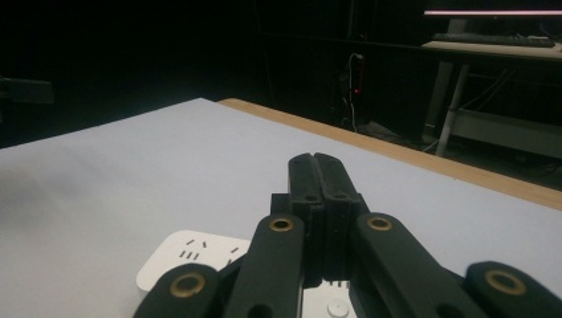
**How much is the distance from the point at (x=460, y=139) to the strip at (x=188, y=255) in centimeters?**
Estimated: 192.8 centimeters.

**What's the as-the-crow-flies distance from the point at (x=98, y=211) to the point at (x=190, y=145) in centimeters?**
Looks like 19.4 centimeters.

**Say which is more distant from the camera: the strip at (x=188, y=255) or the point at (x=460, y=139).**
The farther one is the point at (x=460, y=139).

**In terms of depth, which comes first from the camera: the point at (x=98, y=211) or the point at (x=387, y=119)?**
Going with the point at (x=98, y=211).

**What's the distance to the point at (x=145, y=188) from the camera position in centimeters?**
The camera is 38.2 centimeters from the point at (x=145, y=188).

